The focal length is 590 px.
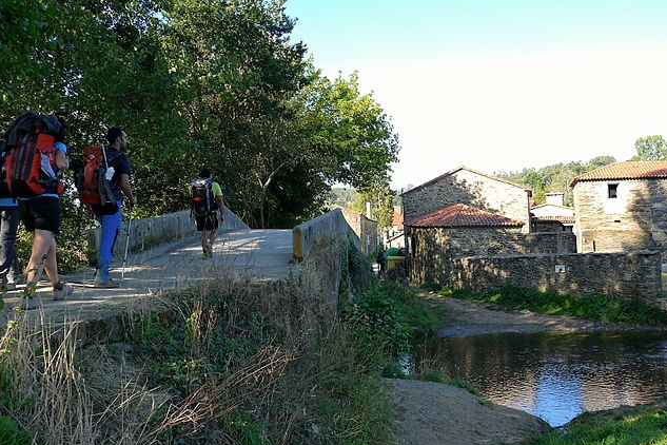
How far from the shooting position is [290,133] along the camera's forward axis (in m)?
23.2

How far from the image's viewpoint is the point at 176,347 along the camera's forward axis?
4.36 metres

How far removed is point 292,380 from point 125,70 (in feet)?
23.1

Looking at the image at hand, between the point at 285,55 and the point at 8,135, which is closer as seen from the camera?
the point at 8,135

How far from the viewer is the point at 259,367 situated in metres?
4.83

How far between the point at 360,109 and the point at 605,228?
15991 millimetres

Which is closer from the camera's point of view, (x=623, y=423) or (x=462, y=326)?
(x=623, y=423)

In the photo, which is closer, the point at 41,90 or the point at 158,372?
the point at 158,372

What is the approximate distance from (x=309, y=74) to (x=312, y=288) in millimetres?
31391

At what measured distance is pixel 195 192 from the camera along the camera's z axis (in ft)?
29.6

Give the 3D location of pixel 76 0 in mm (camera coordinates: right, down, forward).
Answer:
(-4464, -3855, 10508)

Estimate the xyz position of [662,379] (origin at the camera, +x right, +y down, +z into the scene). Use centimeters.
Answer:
(785, 373, 1383)

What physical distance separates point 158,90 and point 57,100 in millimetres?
1928

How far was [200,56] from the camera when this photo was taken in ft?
59.1

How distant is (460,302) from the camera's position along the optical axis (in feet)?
86.7

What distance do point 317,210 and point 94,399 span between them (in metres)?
26.6

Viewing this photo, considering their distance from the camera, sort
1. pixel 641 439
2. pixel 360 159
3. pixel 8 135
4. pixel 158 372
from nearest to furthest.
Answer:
pixel 158 372, pixel 8 135, pixel 641 439, pixel 360 159

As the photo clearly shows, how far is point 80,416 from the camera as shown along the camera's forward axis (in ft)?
10.4

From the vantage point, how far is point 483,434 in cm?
896

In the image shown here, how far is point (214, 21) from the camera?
19.9 metres

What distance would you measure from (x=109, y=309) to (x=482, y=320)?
20.9m

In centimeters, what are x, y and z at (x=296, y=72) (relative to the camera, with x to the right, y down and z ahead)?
(-139, -568, 2256)

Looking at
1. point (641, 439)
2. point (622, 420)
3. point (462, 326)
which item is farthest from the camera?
point (462, 326)
